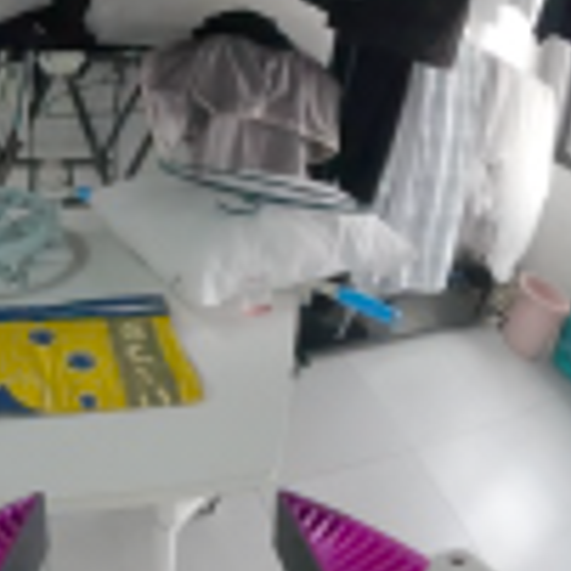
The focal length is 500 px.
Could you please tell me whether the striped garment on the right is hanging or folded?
It is hanging.
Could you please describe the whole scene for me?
The photo shows a white table in a room, with a yellow and blue printed item, a pale bag-like item and some greyish fabric on it. Dark and light clothes hang behind it, and a pink container stands on the tiled floor to the right. Two magenta and grey gripper fingers show at the bottom edge.
Check whether the white table leg at [166, 556] lies at a greater depth than the crumpled pale cloth at [240, 251]. True or false?
true
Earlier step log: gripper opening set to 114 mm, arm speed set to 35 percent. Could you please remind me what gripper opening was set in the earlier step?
114 mm
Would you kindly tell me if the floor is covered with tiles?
Yes, the floor is covered with pale tiles.
